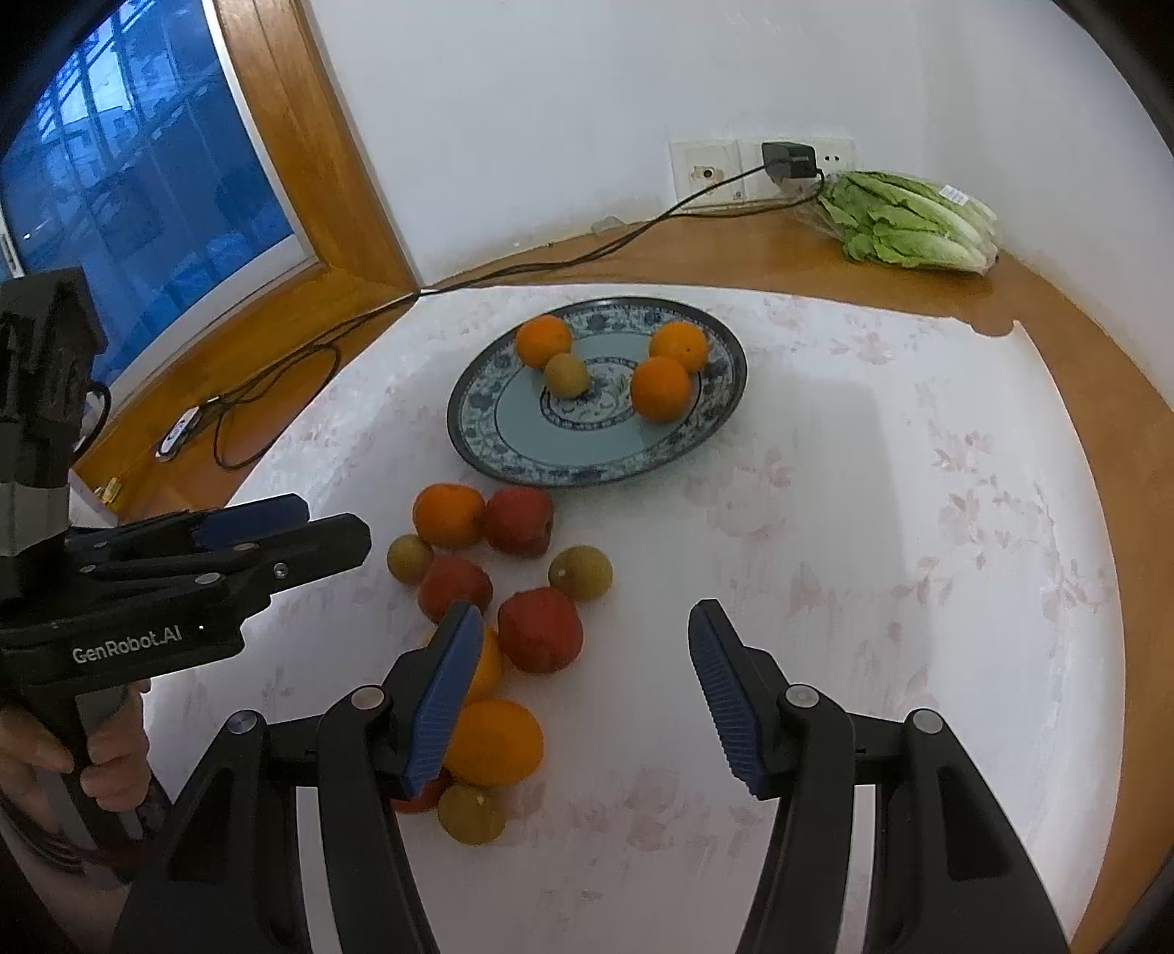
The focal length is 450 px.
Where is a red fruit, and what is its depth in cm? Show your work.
Position in the image: (540, 628)
Opposite edges: (529, 590), (550, 673)
Span in the image = √((550 − 529)² + (673 − 590)²) = 86 px
Physical span ≈ 3.2 cm
Depth = focal length × physical span ÷ span in the image = 450 × 3.2 ÷ 86 = 16.7 cm
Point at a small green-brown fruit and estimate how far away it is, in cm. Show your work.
Position in the image: (580, 572)
Opposite edges: (556, 554), (607, 590)
Span in the image = √((607 − 556)² + (590 − 554)²) = 62 px
Physical span ≈ 2.5 cm
Depth = focal length × physical span ÷ span in the image = 450 × 2.5 ÷ 62 = 18.1 cm
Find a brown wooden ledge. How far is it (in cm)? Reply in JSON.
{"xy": [770, 257], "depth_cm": 36.2}
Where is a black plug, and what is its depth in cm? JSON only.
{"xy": [789, 159], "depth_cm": 35.7}
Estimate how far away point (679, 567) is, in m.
0.19
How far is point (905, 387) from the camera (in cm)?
21.9
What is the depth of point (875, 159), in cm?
40.2
